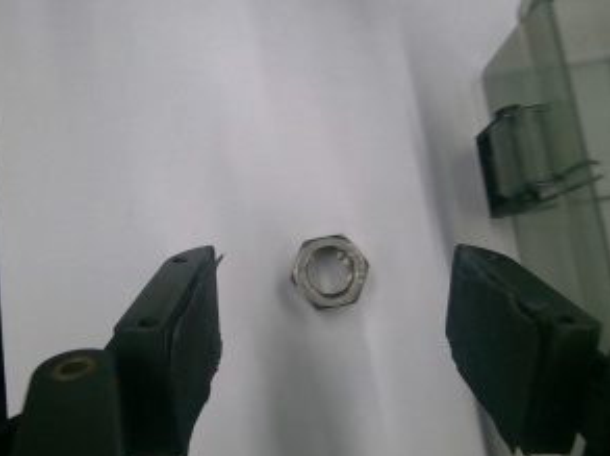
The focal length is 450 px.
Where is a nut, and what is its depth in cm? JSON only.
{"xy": [340, 296], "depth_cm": 13.3}
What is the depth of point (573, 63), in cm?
15.1
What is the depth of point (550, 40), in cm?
10.9
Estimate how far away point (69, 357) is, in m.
0.067
